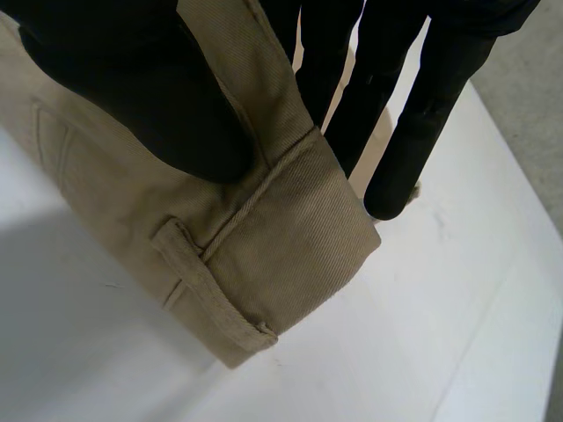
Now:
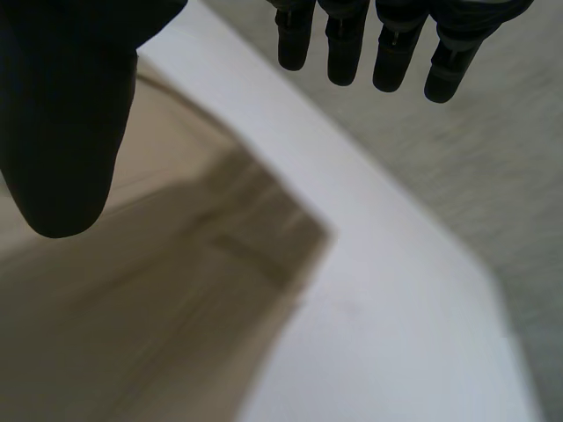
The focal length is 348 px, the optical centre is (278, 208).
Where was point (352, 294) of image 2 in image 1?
[442, 214]
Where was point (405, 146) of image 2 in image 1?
[533, 118]
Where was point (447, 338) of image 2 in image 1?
[504, 277]
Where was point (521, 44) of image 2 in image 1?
out of view
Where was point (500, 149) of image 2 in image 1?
out of view
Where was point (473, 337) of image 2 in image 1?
[527, 288]
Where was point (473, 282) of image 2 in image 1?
[548, 256]
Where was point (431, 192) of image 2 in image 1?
[541, 169]
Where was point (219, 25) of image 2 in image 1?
out of view
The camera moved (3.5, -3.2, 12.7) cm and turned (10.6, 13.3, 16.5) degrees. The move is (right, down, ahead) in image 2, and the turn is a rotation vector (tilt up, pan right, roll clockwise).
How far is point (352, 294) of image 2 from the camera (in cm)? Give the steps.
In image 1: (442, 214)
Lens distortion: small
With the camera's turn undone = (442, 214) rotated by (-10.6, -13.3, -16.5) degrees = (358, 243)
Disparity in y = 243 − 294 = -51 px
Pixels from centre = 243 − 208 = 35 px
Depth = (focal length × move down − pixels from centre × move ahead) ÷ disparity = (348 × (-3.2) − 35 × 12.7) ÷ (-51) = (-1113.6 − 444.5) ÷ (-51) = -1558.1 ÷ (-51) = 30.6 cm
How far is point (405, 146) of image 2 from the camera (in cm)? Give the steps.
In image 1: (533, 118)
Lens distortion: small
With the camera's turn undone = (533, 118) rotated by (-10.6, -13.3, -16.5) degrees = (398, 143)
Disparity in x = 398 − 405 = -7 px, too small to triangulate
Estimated depth ≈ 59.5 cm
